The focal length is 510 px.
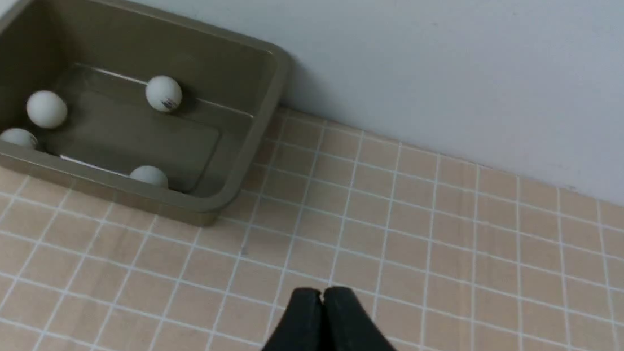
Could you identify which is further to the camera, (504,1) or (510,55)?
(510,55)

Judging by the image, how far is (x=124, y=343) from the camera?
45.3 cm

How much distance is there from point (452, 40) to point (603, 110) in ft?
0.555

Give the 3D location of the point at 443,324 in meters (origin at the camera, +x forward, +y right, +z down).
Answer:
(0.497, 0.128, 0.145)

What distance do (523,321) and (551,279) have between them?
63 millimetres

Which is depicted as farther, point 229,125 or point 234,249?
point 229,125

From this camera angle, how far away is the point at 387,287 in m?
0.514

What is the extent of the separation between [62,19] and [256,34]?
0.759 ft

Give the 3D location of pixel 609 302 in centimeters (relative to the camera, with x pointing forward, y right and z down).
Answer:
(53.1, 30.7, 13.2)

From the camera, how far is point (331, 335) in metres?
0.097

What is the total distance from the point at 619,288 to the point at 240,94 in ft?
1.544

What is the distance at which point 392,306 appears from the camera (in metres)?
0.503

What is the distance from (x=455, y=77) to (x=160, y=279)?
0.363 meters

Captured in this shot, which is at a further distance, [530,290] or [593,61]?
[530,290]

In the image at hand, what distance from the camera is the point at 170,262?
50.4 cm

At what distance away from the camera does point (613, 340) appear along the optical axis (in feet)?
1.659

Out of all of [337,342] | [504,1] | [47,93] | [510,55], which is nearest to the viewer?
[337,342]

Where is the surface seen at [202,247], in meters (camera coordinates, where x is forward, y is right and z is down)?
(0.518, -0.111, 0.073)

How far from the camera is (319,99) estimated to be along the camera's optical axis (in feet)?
2.036

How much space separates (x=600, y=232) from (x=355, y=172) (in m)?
0.282

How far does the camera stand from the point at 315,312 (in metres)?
0.100

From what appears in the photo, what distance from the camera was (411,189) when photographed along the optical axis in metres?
0.590

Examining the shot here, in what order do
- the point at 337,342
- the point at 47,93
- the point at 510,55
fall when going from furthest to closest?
the point at 47,93, the point at 510,55, the point at 337,342
